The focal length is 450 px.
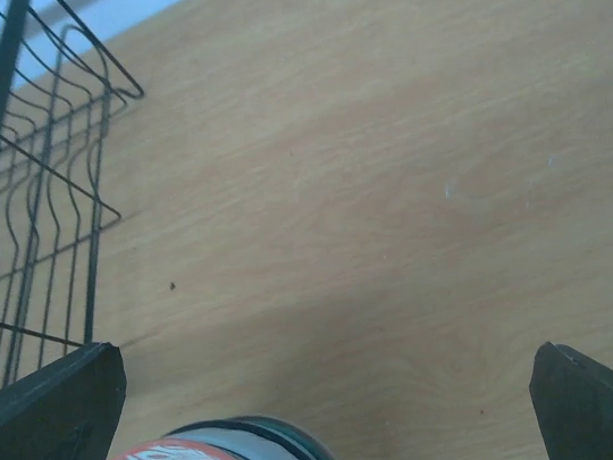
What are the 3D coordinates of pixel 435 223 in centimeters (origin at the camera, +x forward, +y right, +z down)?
(29.0, 8.5, -0.5)

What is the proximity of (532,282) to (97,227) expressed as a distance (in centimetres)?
36.8

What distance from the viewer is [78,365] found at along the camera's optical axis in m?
0.08

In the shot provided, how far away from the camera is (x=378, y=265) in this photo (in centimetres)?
29.5

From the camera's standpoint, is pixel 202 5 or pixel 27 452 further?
pixel 202 5

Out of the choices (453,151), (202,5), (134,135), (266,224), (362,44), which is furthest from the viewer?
(202,5)

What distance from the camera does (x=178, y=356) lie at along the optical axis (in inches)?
13.06

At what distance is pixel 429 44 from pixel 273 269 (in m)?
0.22

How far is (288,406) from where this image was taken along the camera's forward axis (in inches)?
11.18

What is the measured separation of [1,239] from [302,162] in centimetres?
34.5

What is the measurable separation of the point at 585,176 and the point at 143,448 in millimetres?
272

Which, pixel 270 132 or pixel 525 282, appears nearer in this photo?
pixel 525 282

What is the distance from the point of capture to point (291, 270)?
12.63 inches

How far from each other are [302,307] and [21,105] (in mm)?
500

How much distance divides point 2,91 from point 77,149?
209 mm

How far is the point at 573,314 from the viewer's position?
23.8 centimetres

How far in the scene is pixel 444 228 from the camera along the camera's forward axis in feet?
0.94

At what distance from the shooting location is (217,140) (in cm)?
40.4

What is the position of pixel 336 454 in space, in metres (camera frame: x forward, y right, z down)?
(0.261, 0.018, 0.129)

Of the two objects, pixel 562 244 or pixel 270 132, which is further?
pixel 270 132

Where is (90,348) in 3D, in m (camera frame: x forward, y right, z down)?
(0.088, -0.042, 0.023)

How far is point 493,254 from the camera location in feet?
0.88

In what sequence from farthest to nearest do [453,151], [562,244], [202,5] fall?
1. [202,5]
2. [453,151]
3. [562,244]
